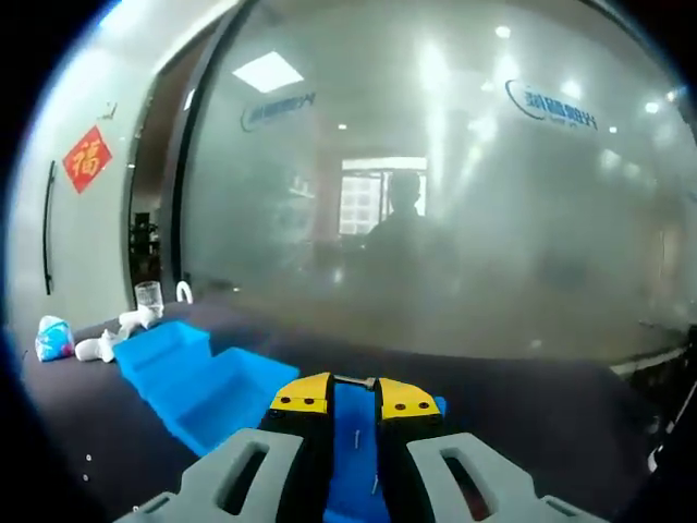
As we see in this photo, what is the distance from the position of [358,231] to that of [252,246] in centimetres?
27.7

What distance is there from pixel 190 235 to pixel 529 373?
0.968 m

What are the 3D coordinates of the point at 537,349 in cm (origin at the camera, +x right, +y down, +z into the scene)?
(35.0, 15.8, 33.5)

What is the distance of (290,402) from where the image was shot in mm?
76

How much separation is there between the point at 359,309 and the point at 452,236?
0.725 feet

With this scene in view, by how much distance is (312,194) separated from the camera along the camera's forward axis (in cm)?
43.4

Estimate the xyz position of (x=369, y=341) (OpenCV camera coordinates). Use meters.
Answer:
(0.020, 0.145, 0.446)

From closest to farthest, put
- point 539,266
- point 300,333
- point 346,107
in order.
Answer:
point 539,266 < point 346,107 < point 300,333

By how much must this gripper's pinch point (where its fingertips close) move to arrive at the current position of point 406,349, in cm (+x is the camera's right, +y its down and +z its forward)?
(7.9, 9.9, 29.2)

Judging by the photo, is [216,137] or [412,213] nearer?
[412,213]

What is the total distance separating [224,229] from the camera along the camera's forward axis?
54.4 cm

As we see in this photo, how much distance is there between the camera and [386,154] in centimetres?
37.1

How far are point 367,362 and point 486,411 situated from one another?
212 millimetres

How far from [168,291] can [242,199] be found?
1.613 ft

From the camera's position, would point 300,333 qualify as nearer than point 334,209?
No

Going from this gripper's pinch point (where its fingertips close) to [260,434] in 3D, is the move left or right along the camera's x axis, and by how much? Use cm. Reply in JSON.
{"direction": "left", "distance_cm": 4.1}

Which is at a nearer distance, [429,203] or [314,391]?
[314,391]

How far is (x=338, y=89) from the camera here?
36.9 centimetres

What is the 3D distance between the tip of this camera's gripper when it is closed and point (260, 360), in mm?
204

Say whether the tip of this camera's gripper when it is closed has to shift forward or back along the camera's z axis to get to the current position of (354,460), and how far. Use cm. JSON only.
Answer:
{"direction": "forward", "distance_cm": 4.2}

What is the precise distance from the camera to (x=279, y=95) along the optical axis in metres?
0.415

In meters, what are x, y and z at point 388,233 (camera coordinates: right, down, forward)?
(0.050, -0.062, 0.399)

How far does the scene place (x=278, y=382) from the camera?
25.0cm

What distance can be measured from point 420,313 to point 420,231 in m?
0.147

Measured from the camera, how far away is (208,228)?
0.572m

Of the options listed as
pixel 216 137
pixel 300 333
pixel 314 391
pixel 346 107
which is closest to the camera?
pixel 314 391

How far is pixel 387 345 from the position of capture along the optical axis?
0.433 meters
